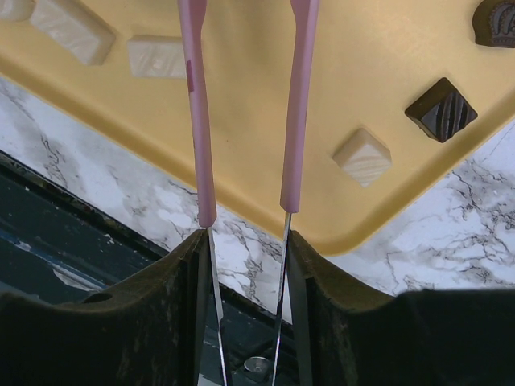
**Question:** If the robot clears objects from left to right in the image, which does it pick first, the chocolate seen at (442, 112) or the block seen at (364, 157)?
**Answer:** the block

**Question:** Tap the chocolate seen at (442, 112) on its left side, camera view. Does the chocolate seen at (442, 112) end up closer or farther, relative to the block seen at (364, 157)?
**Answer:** farther

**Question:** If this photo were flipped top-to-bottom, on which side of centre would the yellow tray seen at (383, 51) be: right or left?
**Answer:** right

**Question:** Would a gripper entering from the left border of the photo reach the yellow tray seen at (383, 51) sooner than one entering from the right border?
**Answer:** no

